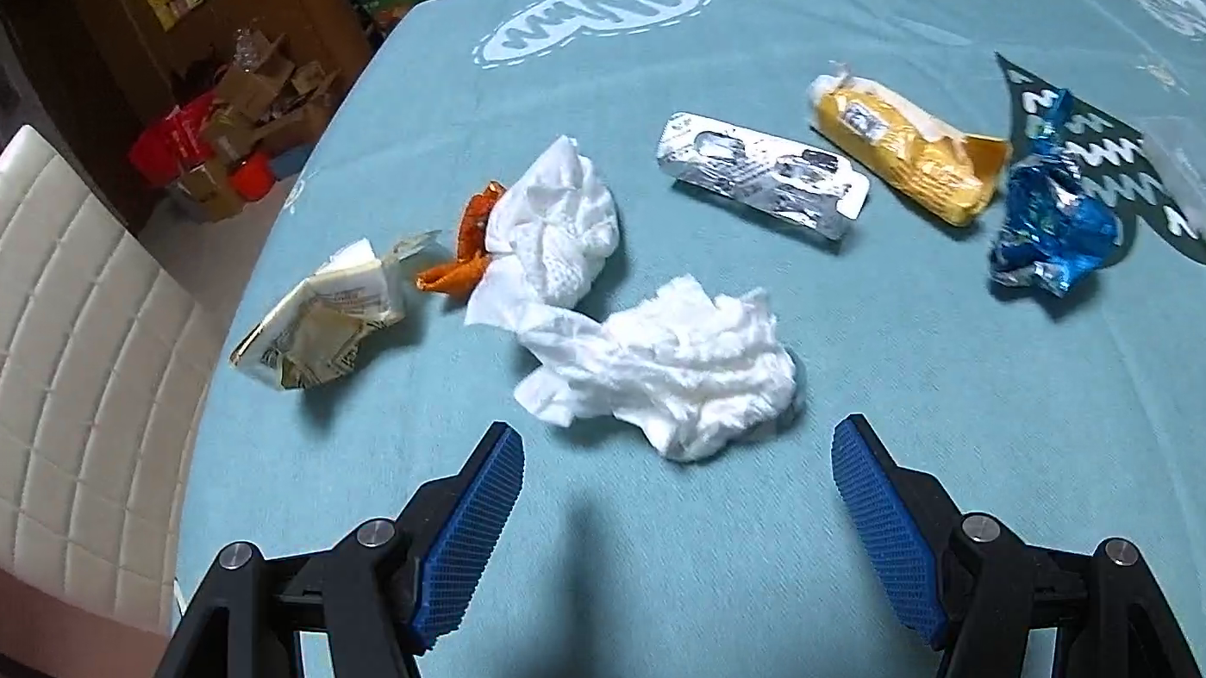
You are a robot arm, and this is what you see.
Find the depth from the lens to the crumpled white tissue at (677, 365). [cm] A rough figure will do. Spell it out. thirteen centimetres
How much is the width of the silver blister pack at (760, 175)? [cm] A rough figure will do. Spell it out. three centimetres
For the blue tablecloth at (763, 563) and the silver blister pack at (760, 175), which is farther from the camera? the silver blister pack
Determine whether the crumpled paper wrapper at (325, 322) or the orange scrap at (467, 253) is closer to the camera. the crumpled paper wrapper
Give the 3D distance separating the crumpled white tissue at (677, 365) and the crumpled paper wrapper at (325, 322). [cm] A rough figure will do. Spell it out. thirteen centimetres
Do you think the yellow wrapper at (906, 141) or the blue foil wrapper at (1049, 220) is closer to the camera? the blue foil wrapper
